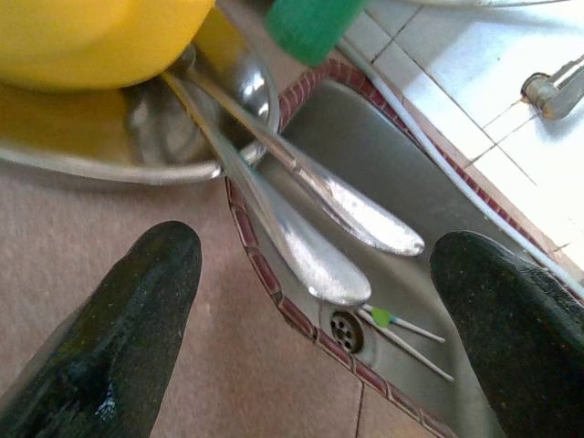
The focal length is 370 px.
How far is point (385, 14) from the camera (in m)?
0.416
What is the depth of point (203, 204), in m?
0.143
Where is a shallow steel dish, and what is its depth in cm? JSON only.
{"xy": [100, 163], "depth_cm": 9.6}
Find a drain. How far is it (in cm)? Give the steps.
Pixel: (347, 329)
Opposite edges: (333, 313), (362, 347)
Span in pixels = √((362 - 333)² + (347 - 313)²) = 45 px
Physical span ≈ 4.9 cm
Depth = focal length · physical span / span in pixels = 370 · 4.9 / 45 = 40.3 cm
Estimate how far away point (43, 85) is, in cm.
10.6
